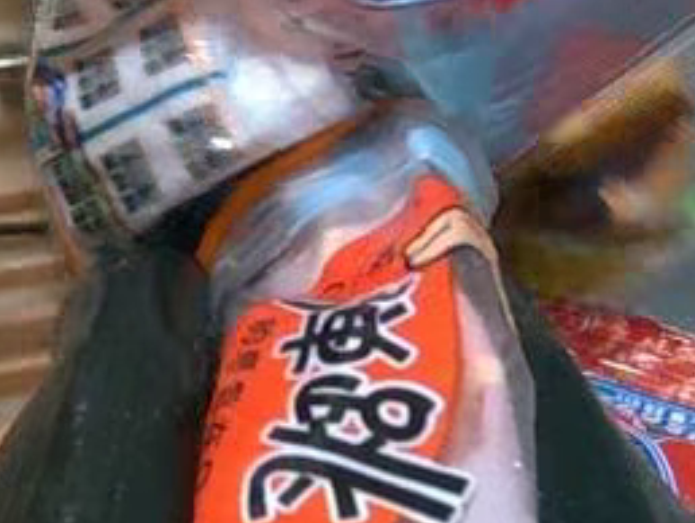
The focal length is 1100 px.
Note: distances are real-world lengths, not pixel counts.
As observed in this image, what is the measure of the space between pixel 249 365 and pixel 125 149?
25 mm

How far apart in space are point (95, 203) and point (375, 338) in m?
0.03

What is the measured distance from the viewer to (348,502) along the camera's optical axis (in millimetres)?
61

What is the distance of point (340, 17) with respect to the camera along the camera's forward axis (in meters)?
0.08

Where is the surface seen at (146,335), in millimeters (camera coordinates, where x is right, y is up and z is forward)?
(-14, -5, 73)

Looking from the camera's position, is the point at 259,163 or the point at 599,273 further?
the point at 599,273

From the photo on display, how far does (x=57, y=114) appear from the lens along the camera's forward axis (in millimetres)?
88

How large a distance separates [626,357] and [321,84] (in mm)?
40

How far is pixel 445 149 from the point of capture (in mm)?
79

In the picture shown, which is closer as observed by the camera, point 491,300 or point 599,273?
point 491,300

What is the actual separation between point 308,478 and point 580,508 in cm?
1.6

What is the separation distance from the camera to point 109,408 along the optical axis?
6.7 cm

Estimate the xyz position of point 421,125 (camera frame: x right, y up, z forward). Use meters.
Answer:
(0.005, 0.010, 0.081)

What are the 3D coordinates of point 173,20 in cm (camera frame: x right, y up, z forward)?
(-1.3, 1.9, 8.2)

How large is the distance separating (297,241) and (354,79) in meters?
0.01

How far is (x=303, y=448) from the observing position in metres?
0.06

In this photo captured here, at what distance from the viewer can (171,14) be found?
8.2 centimetres

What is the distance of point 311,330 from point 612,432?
0.02 m

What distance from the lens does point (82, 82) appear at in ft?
0.28

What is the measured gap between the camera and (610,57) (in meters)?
0.09
